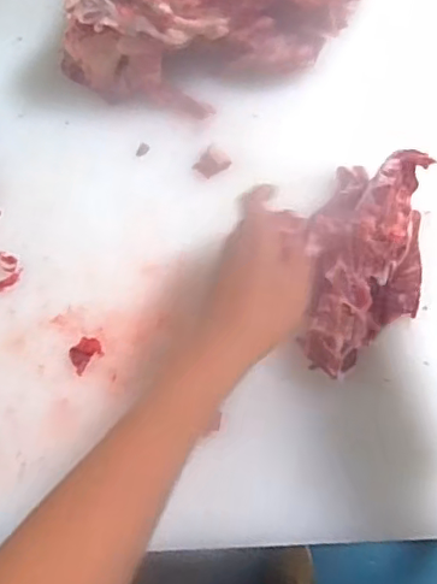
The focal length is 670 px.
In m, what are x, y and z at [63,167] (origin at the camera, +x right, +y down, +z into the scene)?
(-0.151, -0.121, 0.648)

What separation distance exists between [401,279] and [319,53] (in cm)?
23.5

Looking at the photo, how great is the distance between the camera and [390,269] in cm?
57.5

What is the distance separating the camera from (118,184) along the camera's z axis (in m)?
0.64

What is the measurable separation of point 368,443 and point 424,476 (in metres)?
0.05

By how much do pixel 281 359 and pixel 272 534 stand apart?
143 millimetres

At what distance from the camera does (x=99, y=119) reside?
663 millimetres

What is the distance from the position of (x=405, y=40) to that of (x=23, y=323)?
0.46 metres

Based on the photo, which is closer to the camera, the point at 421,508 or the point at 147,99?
the point at 421,508

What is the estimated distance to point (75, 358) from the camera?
603 mm

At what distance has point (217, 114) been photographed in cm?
65.0

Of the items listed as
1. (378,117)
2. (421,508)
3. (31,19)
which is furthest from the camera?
(31,19)

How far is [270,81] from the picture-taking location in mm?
643

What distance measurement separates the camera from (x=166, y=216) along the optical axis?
2.094ft

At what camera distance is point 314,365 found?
587 millimetres

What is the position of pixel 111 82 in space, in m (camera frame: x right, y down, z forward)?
(-0.106, -0.207, 0.651)

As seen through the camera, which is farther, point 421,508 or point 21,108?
point 21,108

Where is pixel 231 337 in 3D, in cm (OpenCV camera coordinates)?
(0.9, 3.1, 47.1)

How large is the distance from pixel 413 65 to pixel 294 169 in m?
0.16

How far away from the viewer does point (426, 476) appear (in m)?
0.58

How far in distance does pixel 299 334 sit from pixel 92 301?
19.1 centimetres

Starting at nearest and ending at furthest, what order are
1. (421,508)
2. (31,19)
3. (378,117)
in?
(421,508) → (378,117) → (31,19)
